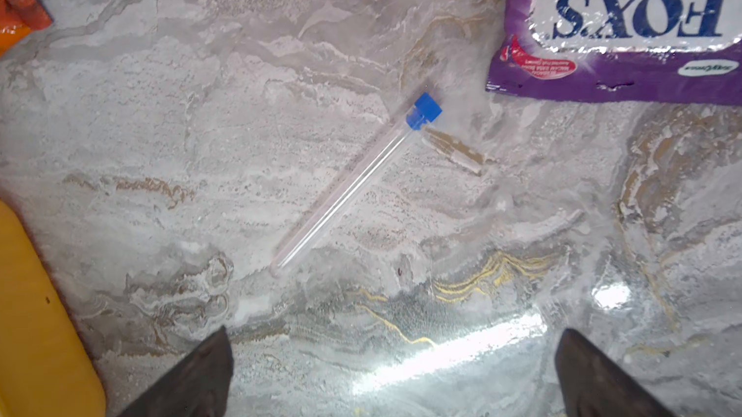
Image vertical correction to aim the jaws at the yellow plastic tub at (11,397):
Down.
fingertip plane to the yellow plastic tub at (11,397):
7.1 cm.
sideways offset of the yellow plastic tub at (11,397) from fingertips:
26.1 cm to the left.
